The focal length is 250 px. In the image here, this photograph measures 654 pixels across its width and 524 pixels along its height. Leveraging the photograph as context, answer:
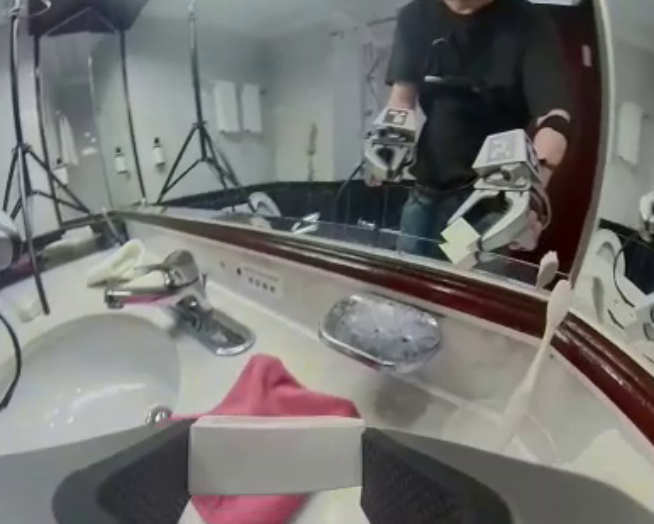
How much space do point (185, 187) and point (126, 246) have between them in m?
1.17

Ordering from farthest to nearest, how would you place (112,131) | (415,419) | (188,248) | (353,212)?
(353,212) → (112,131) → (188,248) → (415,419)

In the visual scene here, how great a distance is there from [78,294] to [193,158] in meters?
1.33

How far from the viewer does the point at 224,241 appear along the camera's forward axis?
0.42 m

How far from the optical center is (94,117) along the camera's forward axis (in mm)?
1008

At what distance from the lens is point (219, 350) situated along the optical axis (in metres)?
0.31

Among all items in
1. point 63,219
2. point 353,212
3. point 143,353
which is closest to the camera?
point 143,353

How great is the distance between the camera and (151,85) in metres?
1.18

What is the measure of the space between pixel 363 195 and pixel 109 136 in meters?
2.02

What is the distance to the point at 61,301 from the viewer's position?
41.1 cm

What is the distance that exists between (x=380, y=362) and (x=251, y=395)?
0.13 meters

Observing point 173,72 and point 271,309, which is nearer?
point 271,309

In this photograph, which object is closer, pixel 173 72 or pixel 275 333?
pixel 275 333

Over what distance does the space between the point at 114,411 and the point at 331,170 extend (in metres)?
1.95

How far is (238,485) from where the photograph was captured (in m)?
0.07

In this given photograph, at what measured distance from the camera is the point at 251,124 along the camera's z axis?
70.63 inches

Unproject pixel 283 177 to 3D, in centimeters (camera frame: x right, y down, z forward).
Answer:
(-35.3, -73.2, 214.1)

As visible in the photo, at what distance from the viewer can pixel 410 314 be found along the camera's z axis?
0.24 meters

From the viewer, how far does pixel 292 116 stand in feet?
6.28

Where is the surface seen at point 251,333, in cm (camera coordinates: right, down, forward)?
(-10.6, 10.1, 34.2)

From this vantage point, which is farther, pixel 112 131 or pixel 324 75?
pixel 324 75

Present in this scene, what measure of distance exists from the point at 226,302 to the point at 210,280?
0.327ft

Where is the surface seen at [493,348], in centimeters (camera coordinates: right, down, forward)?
(15.5, 7.3, 21.1)
